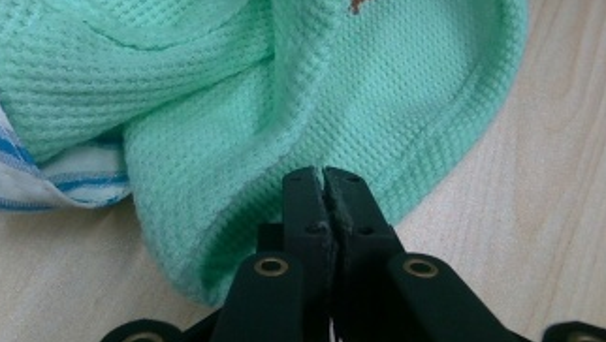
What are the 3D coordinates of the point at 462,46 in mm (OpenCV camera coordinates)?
(54, -43, 142)

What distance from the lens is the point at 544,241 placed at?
0.425ft

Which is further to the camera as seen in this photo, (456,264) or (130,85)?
(456,264)

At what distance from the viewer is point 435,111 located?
0.131 metres

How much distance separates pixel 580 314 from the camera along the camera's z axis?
0.410 feet

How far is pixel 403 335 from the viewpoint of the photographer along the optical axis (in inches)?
2.45

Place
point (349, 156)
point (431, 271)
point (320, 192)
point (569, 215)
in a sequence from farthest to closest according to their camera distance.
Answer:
point (569, 215) > point (349, 156) > point (320, 192) > point (431, 271)

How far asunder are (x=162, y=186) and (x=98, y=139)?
0.018m

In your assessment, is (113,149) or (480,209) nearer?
(113,149)

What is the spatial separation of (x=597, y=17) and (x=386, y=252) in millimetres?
152

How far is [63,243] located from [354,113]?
0.089m

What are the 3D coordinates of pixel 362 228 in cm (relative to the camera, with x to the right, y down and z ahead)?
(1.1, 1.0, 7.4)

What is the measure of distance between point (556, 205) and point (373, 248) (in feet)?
0.305

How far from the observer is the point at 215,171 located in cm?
8.5

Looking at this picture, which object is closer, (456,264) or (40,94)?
(40,94)

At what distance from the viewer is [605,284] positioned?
129 millimetres

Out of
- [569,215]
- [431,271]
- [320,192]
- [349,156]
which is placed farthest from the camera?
[569,215]

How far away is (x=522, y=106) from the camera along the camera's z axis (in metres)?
0.143

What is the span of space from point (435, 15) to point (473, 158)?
0.052 metres

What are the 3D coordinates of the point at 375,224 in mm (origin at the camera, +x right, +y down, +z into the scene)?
(13, 10, 75)

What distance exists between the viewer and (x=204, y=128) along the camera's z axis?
0.092 m

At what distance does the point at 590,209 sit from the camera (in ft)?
0.448

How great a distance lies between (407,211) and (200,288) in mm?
67
